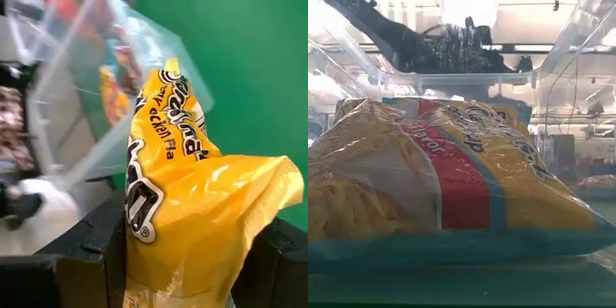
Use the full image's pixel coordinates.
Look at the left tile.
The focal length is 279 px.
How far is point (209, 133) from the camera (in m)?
0.401
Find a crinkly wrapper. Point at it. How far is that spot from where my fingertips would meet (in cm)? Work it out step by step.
Where the fingertips would meet: pixel (179, 201), depth ≈ 10.9 cm
Crinkly wrapper: pixel (180, 196), depth ≈ 7.1 cm
Forward = object depth - fingertip depth = 7.1 - 10.9 = -3.8 cm
Right of the fingertips ≈ -0.4 cm
Down from the fingertips ≈ -0.7 cm
Total distance = √(forward² + right² + down²) = √((-3.8)² + (-0.4)² + (-0.7)²) = 3.9 cm
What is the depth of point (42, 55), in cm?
52.7
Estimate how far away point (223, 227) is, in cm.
6.6
